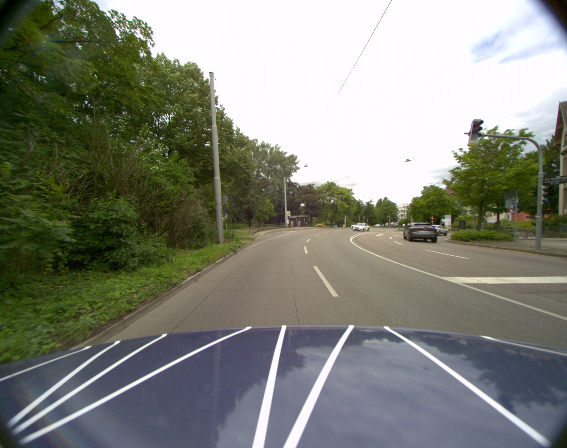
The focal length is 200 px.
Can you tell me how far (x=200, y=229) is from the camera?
10.2m

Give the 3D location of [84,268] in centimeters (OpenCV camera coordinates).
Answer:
(-452, 95, 449)

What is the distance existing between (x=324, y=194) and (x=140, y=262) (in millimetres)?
48191

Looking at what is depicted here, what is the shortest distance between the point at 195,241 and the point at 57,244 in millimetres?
7293

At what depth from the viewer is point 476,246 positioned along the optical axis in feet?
44.2

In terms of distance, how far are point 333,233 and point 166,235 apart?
75.5 ft

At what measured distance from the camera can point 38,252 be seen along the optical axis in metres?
2.75

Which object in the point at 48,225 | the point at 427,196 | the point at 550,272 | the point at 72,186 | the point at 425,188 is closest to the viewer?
the point at 48,225

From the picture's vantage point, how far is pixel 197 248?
9945 mm

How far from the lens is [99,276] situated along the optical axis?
14.8 ft

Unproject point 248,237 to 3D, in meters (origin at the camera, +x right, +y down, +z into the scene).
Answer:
(-3.87, 1.25, 21.42)

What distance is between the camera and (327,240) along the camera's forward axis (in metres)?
19.2

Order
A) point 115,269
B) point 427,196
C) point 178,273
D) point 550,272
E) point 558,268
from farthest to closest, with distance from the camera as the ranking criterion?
point 427,196, point 558,268, point 550,272, point 178,273, point 115,269

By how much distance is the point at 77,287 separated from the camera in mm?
4028

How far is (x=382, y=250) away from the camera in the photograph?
12056mm

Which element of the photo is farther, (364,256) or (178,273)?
(364,256)

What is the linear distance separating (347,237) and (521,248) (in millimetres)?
12973

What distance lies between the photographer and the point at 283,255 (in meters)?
10.6

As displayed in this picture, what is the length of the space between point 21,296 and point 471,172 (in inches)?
884

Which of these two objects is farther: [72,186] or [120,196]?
[120,196]

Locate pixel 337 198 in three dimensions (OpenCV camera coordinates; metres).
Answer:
(13.60, -7.06, 51.08)

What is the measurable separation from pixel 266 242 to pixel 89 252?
42.8 ft

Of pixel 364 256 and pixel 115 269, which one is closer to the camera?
pixel 115 269
